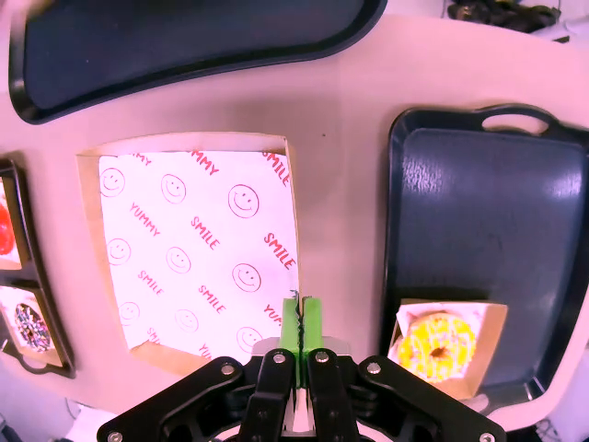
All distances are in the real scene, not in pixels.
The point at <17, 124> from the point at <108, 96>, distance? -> 19.2 centimeters
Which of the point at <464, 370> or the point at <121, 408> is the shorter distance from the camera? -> the point at <464, 370>
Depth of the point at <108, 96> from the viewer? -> 32.4 centimeters
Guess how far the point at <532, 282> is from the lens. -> 33.8 centimeters
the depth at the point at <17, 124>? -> 35.0 centimeters
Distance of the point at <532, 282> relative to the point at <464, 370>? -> 14.1 centimeters
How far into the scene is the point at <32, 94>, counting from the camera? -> 33.6 centimeters
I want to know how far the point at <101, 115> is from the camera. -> 33.7 centimeters
